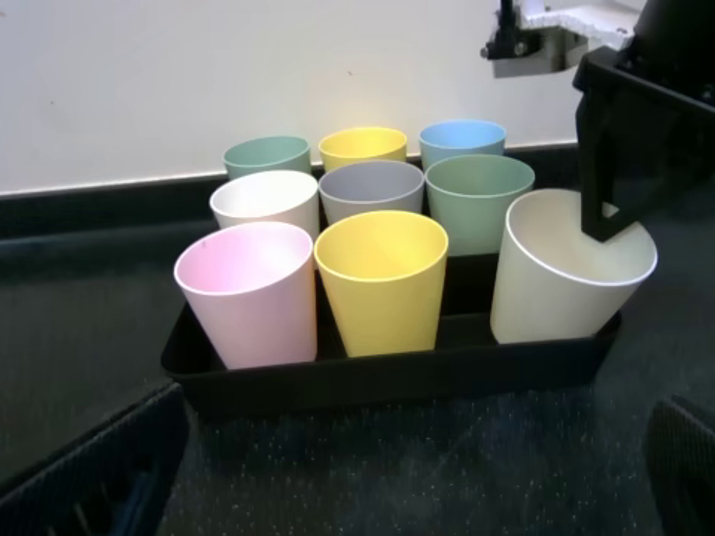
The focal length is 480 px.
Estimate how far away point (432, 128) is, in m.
0.46
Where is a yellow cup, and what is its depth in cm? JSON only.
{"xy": [382, 247], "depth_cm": 32.6}
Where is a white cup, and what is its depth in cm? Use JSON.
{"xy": [568, 311], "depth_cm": 26.1}
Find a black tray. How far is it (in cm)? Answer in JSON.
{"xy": [471, 365], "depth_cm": 28.6}
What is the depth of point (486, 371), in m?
0.29
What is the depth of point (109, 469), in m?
0.08
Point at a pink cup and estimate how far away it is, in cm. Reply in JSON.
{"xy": [246, 267], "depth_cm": 32.0}
